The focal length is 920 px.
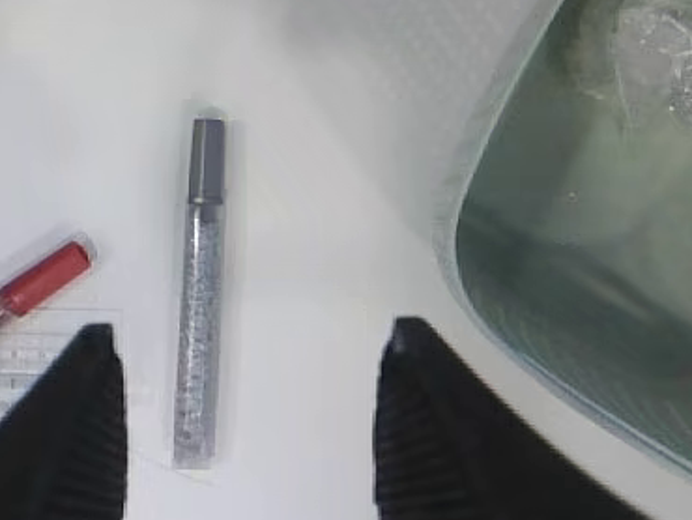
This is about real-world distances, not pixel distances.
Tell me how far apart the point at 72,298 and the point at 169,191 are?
55mm

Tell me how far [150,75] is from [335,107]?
73 millimetres

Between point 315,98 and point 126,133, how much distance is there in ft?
0.243

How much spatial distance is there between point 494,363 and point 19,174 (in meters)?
0.194

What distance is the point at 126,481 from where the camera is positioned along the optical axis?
0.117 m

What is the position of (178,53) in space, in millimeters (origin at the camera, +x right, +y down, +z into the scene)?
(-64, -79, 343)

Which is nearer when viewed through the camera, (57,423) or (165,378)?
(57,423)

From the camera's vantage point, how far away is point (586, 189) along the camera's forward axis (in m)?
0.353

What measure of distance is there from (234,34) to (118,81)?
48 millimetres

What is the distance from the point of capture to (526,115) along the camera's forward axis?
0.347m

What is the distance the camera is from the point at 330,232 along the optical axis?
0.351 meters

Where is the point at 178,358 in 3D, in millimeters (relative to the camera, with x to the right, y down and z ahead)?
(-62, 36, 342)

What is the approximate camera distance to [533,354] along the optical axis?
0.939ft

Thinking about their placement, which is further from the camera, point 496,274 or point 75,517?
point 496,274

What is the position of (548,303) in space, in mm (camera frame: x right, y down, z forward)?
(74, 15, 354)

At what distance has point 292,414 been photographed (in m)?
0.354

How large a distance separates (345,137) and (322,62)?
0.030 m

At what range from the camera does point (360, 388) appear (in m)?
0.355

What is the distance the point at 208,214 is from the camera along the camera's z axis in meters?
0.339

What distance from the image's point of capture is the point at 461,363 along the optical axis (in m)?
0.107

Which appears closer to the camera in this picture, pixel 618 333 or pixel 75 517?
pixel 75 517
